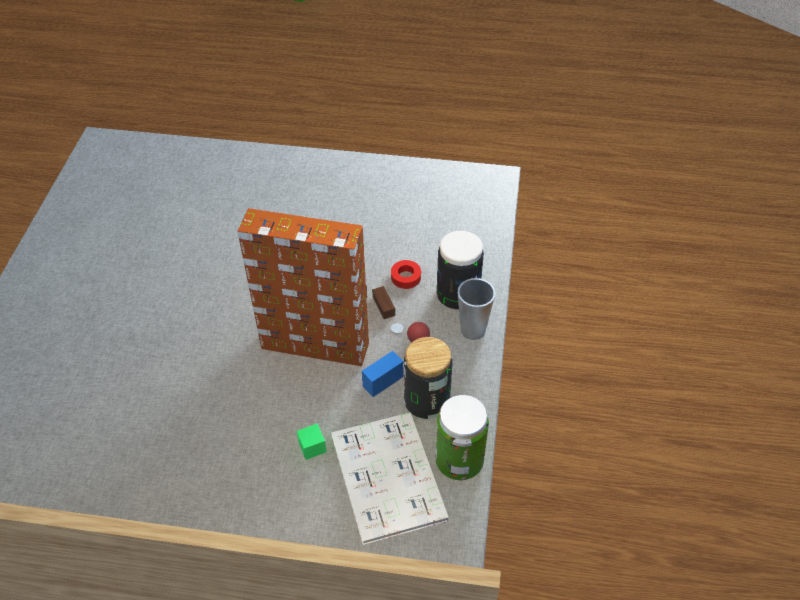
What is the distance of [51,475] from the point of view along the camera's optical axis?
1.509 meters

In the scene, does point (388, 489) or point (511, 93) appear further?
point (511, 93)

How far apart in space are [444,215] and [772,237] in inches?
65.40

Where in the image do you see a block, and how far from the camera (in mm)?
(383, 302), 1719 mm

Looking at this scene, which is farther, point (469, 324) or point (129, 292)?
point (129, 292)

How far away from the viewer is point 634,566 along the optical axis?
2.323m

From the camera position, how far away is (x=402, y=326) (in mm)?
1708

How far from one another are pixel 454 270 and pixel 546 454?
1062mm

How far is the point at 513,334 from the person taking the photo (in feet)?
9.232

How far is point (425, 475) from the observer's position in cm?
148.9

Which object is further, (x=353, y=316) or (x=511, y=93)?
(x=511, y=93)

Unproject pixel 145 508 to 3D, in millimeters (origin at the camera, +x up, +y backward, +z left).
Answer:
(-339, -1469, 413)

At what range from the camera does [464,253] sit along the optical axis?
1640 millimetres

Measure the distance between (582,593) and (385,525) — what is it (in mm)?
1046

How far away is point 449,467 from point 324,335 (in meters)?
0.327

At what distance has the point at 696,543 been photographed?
7.752 ft

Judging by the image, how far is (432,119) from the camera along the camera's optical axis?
11.474 feet

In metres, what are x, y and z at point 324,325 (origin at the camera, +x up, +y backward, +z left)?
(-0.045, -1.579, 0.132)
